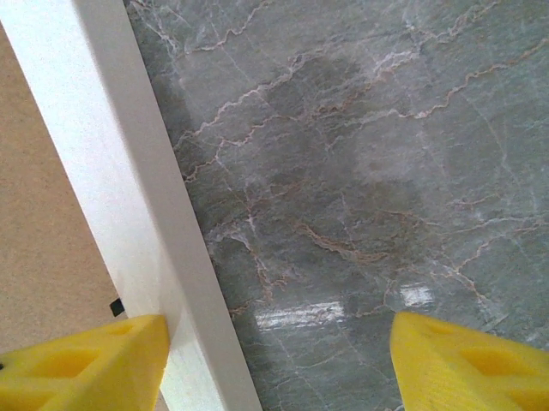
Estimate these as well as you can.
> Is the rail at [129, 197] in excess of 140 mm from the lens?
Nope.
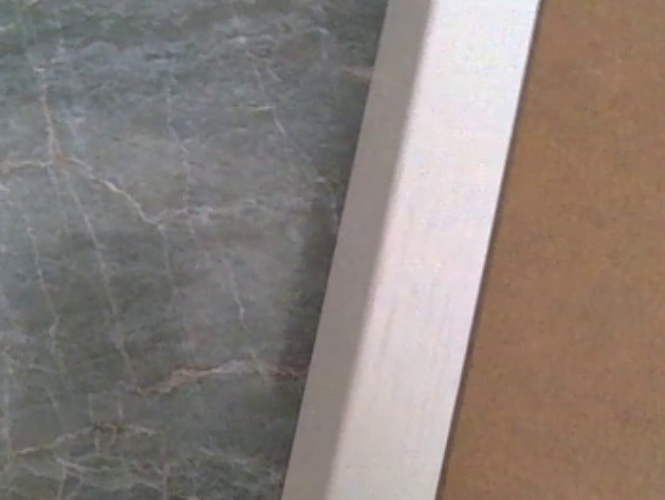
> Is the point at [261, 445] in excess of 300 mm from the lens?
Nope.
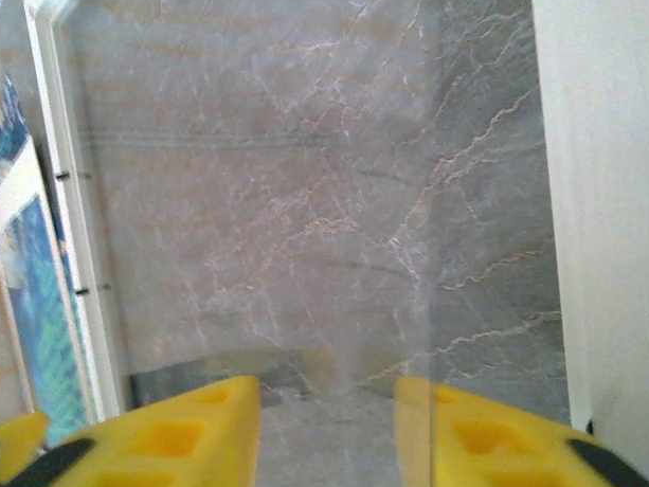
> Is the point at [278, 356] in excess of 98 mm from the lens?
Yep.
